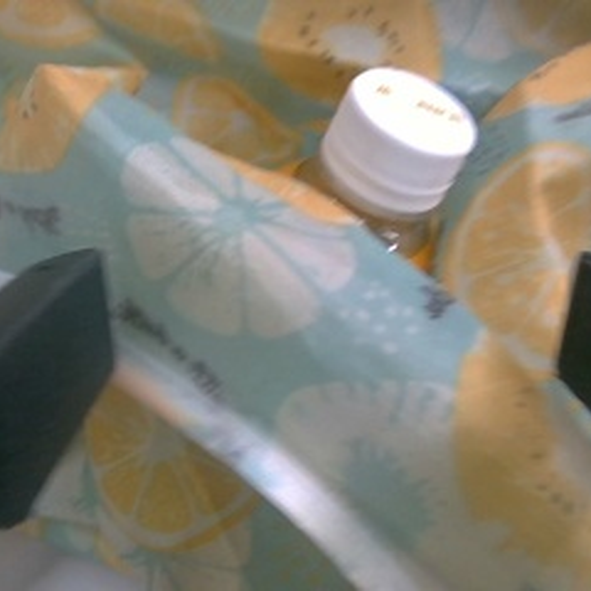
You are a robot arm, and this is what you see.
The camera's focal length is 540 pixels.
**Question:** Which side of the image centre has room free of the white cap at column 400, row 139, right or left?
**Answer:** left

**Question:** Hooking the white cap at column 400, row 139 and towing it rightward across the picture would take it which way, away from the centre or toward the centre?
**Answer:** away from the centre

